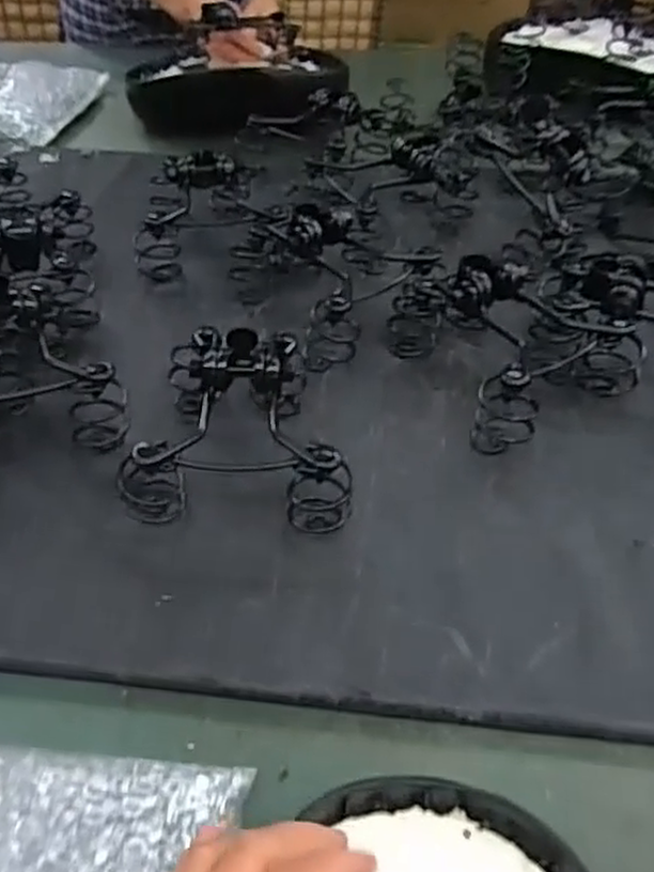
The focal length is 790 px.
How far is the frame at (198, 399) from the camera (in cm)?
56.0
